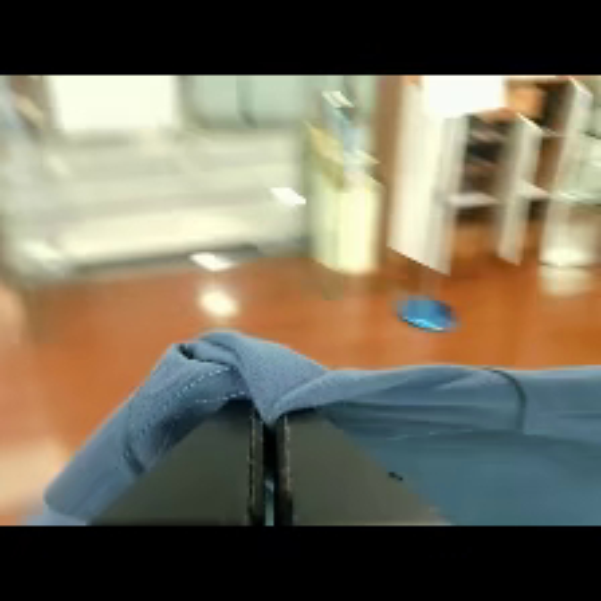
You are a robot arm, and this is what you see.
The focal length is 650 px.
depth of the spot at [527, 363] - 48.4 inches
